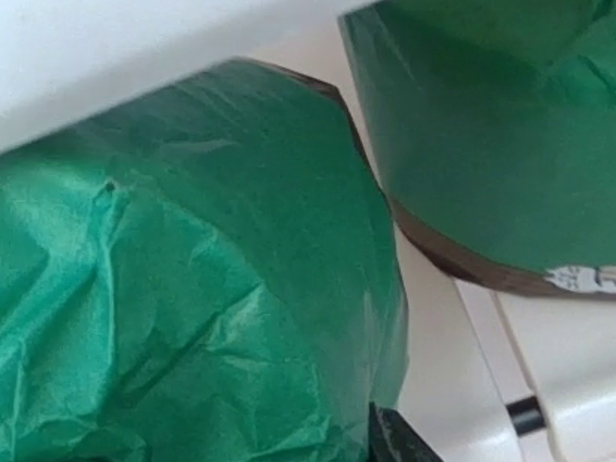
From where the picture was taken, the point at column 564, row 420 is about 248 mm away.
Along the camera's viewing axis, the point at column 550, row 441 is 253 mm out.
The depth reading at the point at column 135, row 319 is 97 mm.
